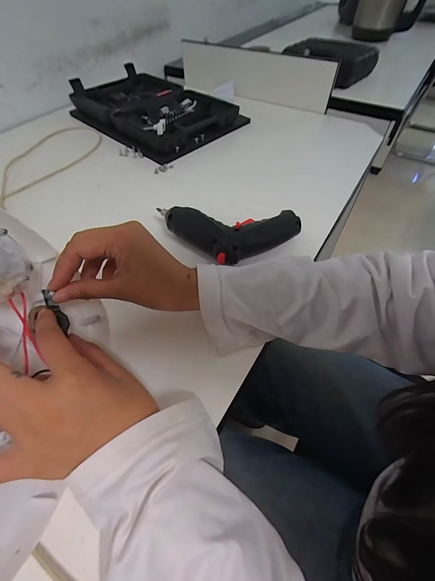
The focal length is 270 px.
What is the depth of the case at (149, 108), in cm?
60.1
